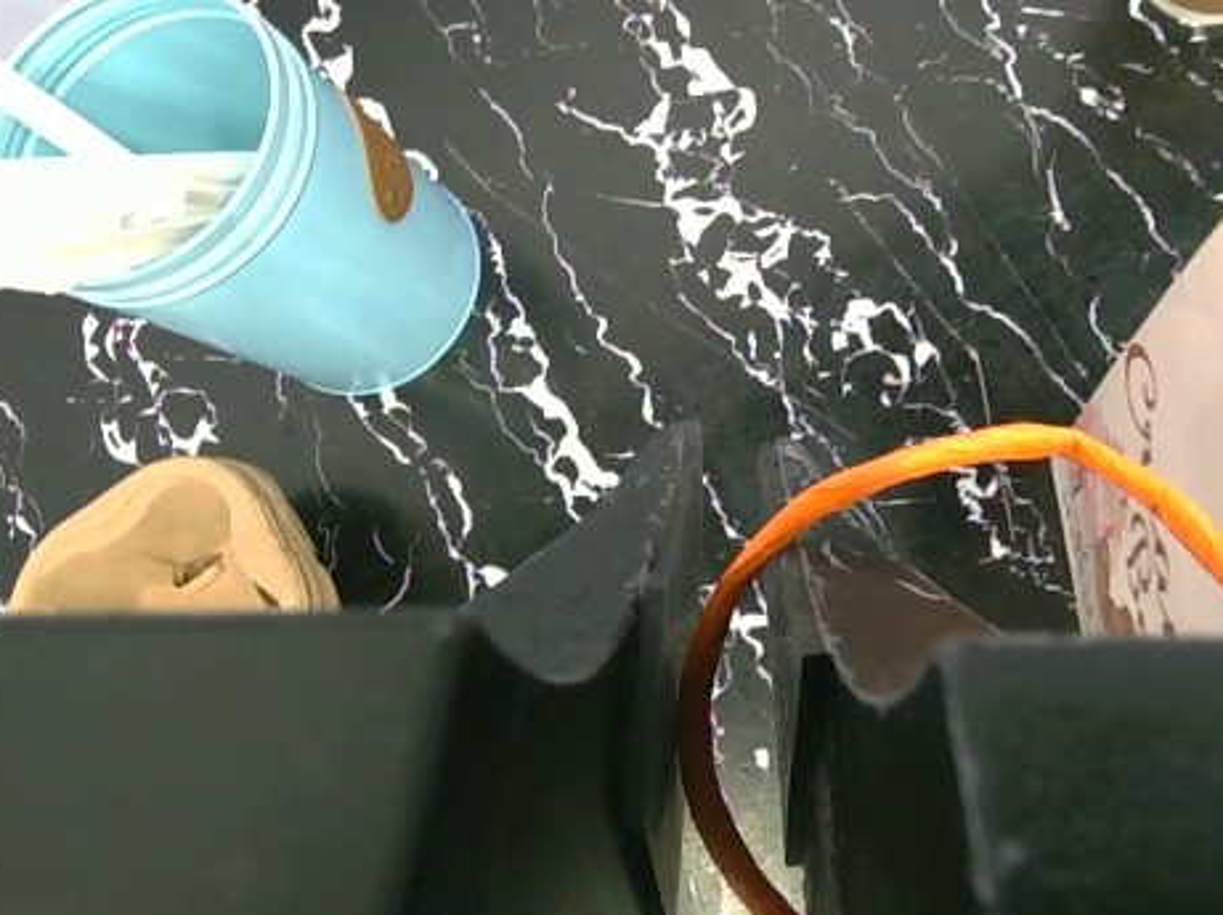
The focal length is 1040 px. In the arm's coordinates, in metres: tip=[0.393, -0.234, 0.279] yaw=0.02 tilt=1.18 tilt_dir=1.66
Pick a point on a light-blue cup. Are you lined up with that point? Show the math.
Light-blue cup: pixel (335, 279)
Where the gripper would land if lowered vertically: (837, 584)
Gap right in the image ≈ -0.169 m
Gap up in the image ≈ 0.096 m
Image right, in the arm's axes = (cos(yaw), sin(yaw)) = (cos(0.02), sin(0.02)) = (1.000, 0.020)
Image up, in the arm's axes = (-sin(yaw), cos(yaw)) = (-0.020, 1.000)
Move = gap right · image right + gap up · image up = -0.169 · (1.000, 0.020) + 0.096 · (-0.020, 1.000) = (-0.171, 0.093) m
New position = tip + move = (0.393, -0.234) + (-0.171, 0.093) = (0.222, -0.141) m
Distance to move = √((-0.171)² + 0.093²) = 0.195 m
Lined up (within 0.02 m)? 0.195 ≥ 0.02, so no
